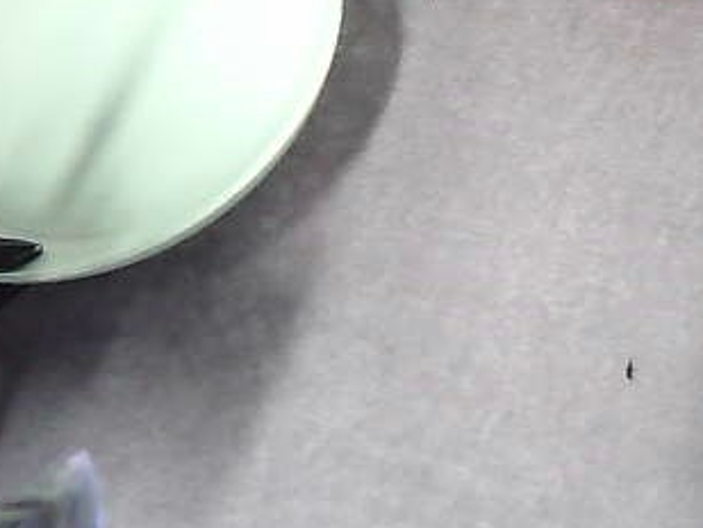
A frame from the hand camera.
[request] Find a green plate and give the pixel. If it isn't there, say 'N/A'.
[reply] (85, 42)
